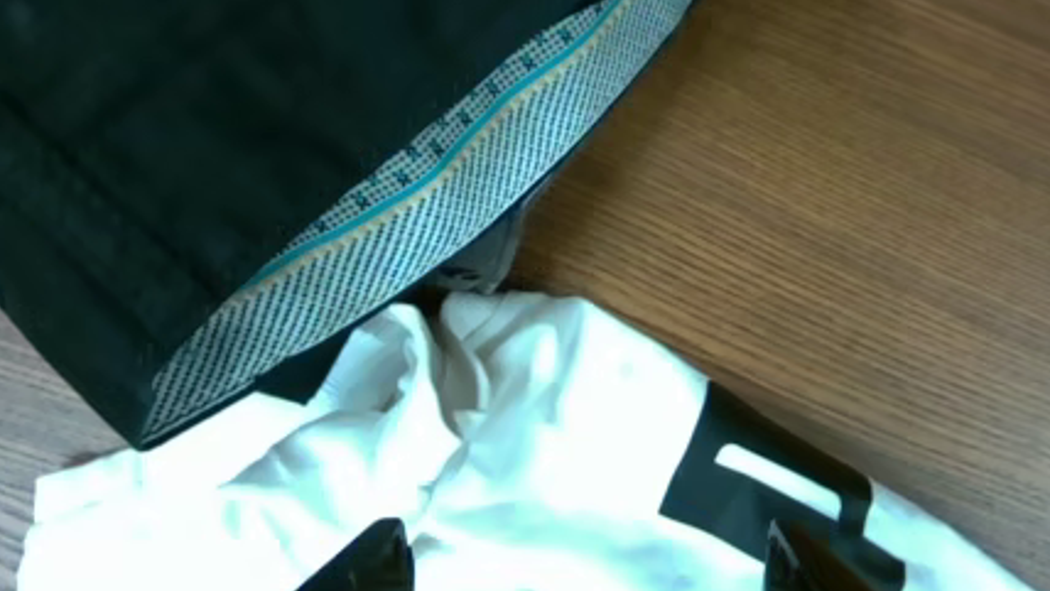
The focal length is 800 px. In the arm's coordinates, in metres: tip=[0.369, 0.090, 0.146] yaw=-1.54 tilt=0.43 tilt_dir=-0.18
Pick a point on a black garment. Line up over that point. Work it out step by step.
Black garment: pixel (148, 25)
Going straight down, the gripper lands at: (545, 368)
Error right in the image ≈ -0.073 m
Error up in the image ≈ 0.075 m
Image right, in the arm's axes = (cos(yaw), sin(yaw)) = (cos(-1.54), sin(-1.54)) = (0.031, -1.000)
Image up, in the arm's axes = (-sin(yaw), cos(yaw)) = (1.000, 0.031)
Move = error right × image right + error up × image up = -0.073 × (0.031, -1.000) + 0.075 × (1.000, 0.031) = (0.073, 0.075) m
Target = tip + move = (0.369, 0.090) + (0.073, 0.075) = (0.442, 0.165) m
Distance to move = √(0.073² + 0.075²) = 0.105 m
Already lined up (within 0.02 m)? 0.105 ≥ 0.02, so no
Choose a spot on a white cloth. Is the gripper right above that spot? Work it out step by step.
White cloth: pixel (491, 430)
Going straight down, the gripper lands at: (545, 368)
Error right in the image ≈ -0.017 m
Error up in the image ≈ -0.018 m
Image right, in the arm's axes = (cos(yaw), sin(yaw)) = (cos(-1.54), sin(-1.54)) = (0.031, -1.000)
Image up, in the arm's axes = (-sin(yaw), cos(yaw)) = (1.000, 0.031)
Move = error right × image right + error up × image up = -0.017 × (0.031, -1.000) + (-0.018) × (1.000, 0.031) = (-0.019, 0.016) m
Target = tip + move = (0.369, 0.090) + (-0.019, 0.016) = (0.350, 0.106) m
Distance to move = √((-0.019)² + 0.016²) = 0.025 m
Lined up (within 0.02 m)? 0.025 ≥ 0.02, so no
